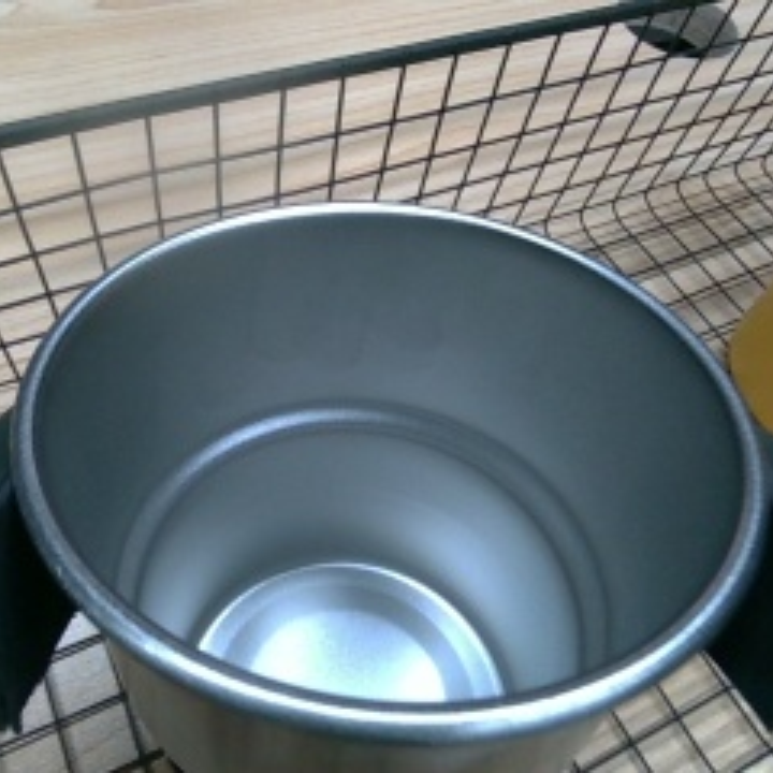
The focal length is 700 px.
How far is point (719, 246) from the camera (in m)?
0.22
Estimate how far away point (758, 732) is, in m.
0.15
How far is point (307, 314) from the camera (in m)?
0.10
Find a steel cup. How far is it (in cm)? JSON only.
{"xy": [388, 484], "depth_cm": 12.4}
